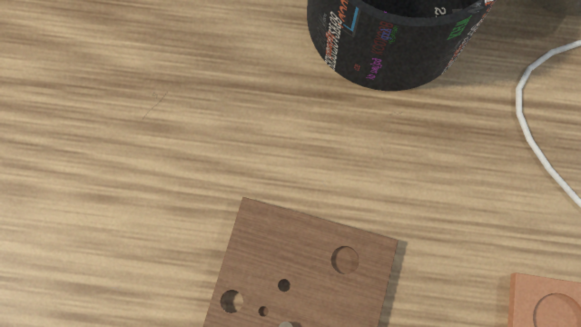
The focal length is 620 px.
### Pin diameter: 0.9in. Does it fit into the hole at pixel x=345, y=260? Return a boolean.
false

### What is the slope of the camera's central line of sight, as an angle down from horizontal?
about 75 deg

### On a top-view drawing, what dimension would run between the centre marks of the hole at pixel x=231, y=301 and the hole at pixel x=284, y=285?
about 1.3in

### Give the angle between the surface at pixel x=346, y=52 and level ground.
about 89 deg

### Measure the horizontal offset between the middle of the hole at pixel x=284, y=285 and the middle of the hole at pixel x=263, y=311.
about 0.8in

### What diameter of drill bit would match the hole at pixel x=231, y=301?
about 0.5in

